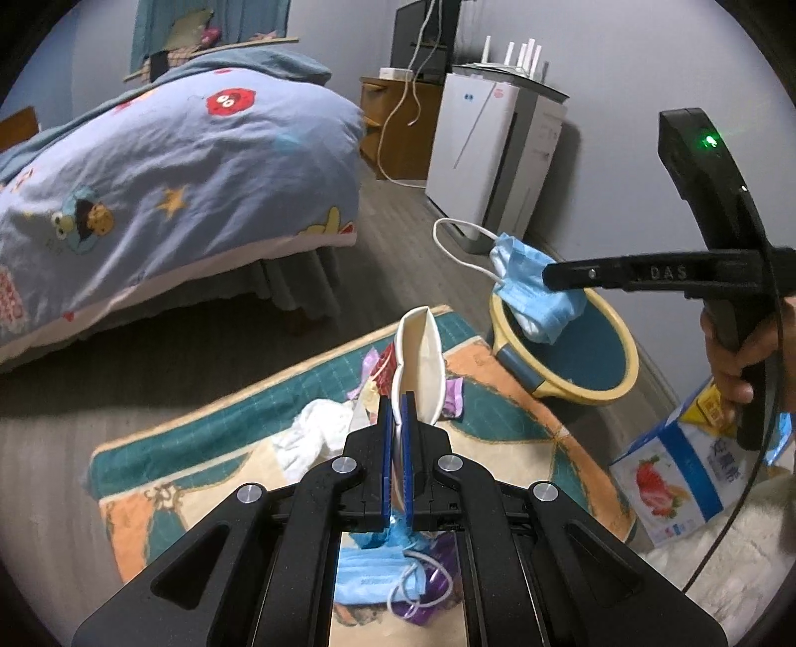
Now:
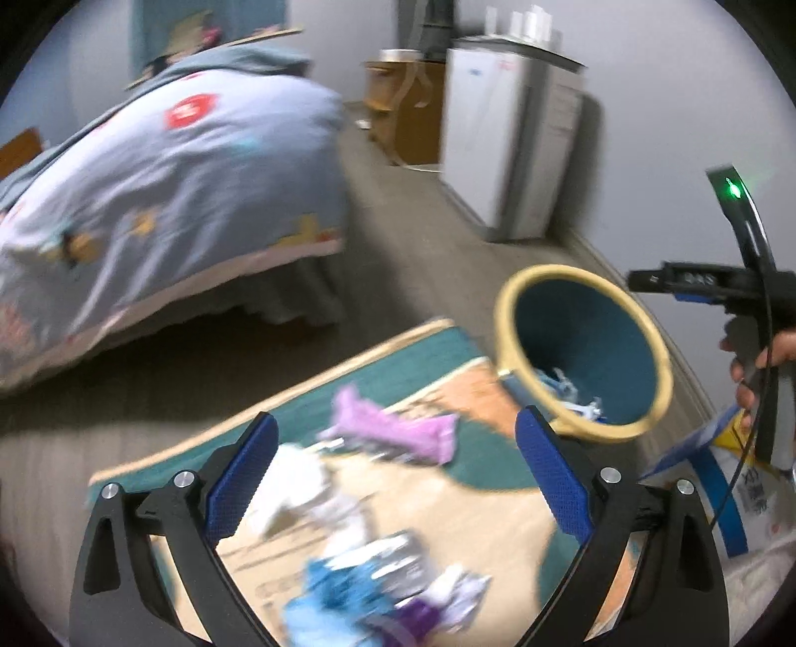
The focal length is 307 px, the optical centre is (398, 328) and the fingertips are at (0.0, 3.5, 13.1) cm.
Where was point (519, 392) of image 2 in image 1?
[513, 361]
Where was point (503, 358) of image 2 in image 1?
[498, 335]
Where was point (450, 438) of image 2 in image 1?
[461, 396]
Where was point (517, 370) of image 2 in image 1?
[509, 344]
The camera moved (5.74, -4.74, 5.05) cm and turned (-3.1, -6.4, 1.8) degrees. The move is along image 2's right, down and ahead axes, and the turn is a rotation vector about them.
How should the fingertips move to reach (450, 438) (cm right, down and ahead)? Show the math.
Match in image 1: (461, 396)
Lens distortion: too large to triangulate
Estimated depth: about 26.3 cm
Right of the camera: about 4.8 cm
Down from the camera: about 10.0 cm
Offset = (right, down, depth) - fingertips = (4.8, 10.0, 26.3) - (0.0, 3.5, 13.1) = (4.8, 6.5, 13.2) cm
Is that point where the fingertips would close? no
